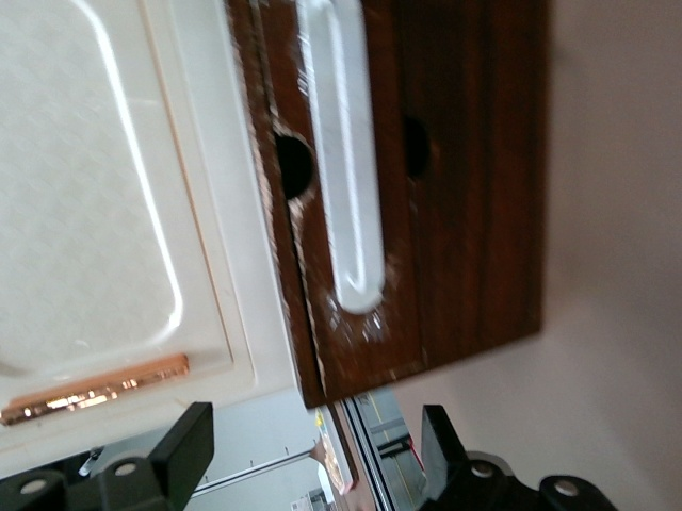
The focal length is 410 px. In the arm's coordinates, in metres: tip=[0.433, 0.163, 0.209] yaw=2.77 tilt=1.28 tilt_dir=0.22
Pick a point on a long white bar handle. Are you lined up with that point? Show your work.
Long white bar handle: at (330, 23)
Where the gripper would land if it went straight down: right of the picture
Error right in the picture ~ -0.141 m
Error up in the picture ~ 0.097 m
Picture right, in the arm's axes = (cos(yaw), sin(yaw)) = (cos(2.77), sin(2.77)) = (-0.932, 0.363)
Picture up, in the arm's axes = (-sin(yaw), cos(yaw)) = (-0.363, -0.932)
Move = error right * picture right + error up * picture up = -0.141 * (-0.932, 0.363) + 0.097 * (-0.363, -0.932) = (0.096, -0.142) m
Goal = tip + move = (0.433, 0.163) + (0.096, -0.142) = (0.529, 0.021) m
Length of the move = sqrt(0.096**2 + (-0.142)**2) = 0.171 m
Lined up (within 0.02 m)? 0.171 >= 0.02, so no
